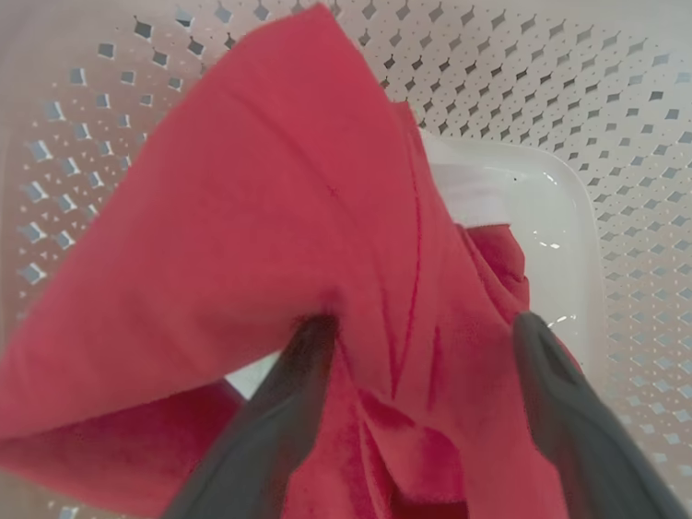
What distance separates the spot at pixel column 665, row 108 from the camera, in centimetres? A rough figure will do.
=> 17 centimetres.
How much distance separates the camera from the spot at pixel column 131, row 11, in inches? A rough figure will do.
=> 8 inches.
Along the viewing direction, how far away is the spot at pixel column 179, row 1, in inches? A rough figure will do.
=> 8 inches.
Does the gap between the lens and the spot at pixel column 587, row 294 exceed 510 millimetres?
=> No.
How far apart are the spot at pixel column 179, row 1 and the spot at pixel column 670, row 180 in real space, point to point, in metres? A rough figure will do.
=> 0.21 metres.
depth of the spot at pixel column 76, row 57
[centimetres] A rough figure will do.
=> 20 centimetres.
